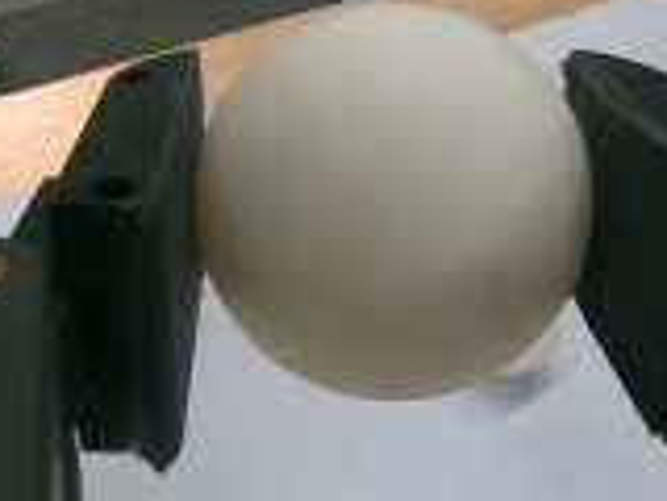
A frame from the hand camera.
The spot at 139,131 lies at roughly 9.3 centimeters from the camera.
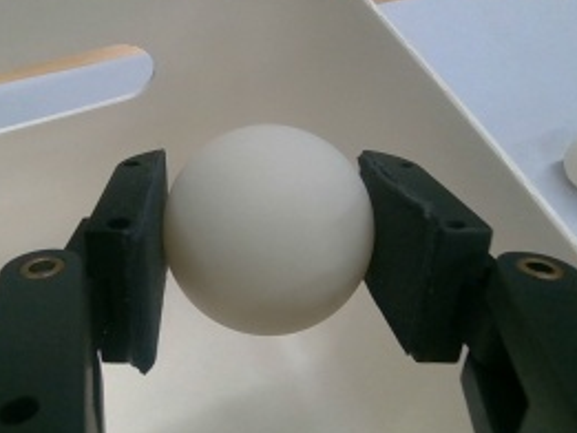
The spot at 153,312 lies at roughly 8.8 centimeters from the camera.
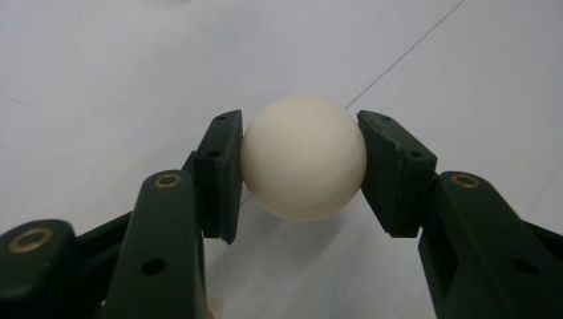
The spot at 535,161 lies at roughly 13.9 centimeters from the camera.
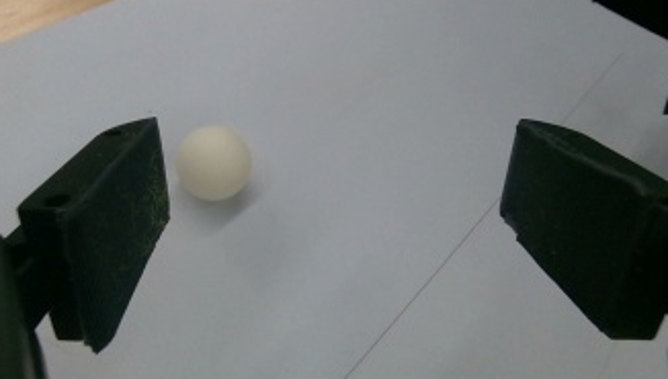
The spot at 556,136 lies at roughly 9.6 centimeters from the camera.
